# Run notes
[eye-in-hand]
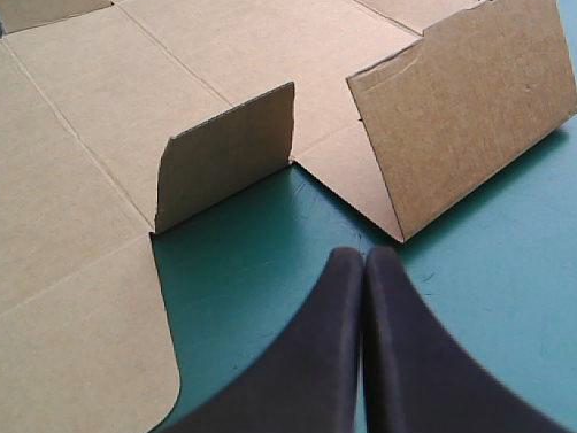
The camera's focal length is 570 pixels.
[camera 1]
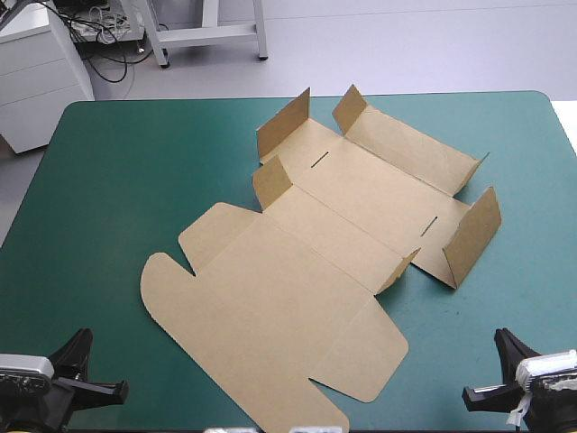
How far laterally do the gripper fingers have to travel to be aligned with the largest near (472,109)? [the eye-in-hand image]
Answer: It's 6.8 cm to the right.
